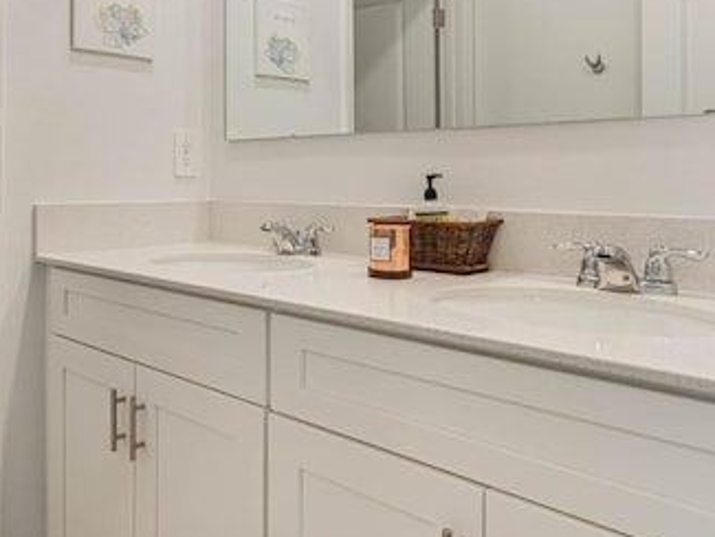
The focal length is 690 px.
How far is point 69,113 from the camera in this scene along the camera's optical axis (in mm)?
1598

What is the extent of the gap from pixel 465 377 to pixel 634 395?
19cm

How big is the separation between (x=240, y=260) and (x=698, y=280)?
37.5 inches

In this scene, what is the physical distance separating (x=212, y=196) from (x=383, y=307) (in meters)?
1.10

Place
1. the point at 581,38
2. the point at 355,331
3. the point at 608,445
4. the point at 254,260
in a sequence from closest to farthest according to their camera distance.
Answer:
the point at 608,445 < the point at 355,331 < the point at 581,38 < the point at 254,260

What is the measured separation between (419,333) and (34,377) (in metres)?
1.12

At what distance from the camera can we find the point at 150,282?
50.6 inches

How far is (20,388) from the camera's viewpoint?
1.59 m

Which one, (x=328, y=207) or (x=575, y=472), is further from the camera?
(x=328, y=207)

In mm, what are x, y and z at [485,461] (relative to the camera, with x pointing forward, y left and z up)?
(888, -146, -226)

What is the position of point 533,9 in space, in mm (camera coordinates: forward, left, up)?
(1393, -348, 523)

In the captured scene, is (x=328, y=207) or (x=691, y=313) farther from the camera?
(x=328, y=207)

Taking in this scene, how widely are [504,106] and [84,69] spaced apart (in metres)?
1.02

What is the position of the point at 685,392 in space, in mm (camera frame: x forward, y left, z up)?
(748, -316, -117)

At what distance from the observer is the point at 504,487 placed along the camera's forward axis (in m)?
0.88

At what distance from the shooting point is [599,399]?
80 cm

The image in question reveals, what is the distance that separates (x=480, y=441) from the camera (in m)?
0.89

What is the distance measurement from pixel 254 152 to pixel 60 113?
53cm

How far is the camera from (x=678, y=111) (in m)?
1.24

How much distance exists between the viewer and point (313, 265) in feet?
5.11

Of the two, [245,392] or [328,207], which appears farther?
[328,207]

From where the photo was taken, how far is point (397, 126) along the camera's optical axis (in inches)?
62.5

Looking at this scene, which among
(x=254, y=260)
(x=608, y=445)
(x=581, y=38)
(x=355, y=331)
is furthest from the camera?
(x=254, y=260)
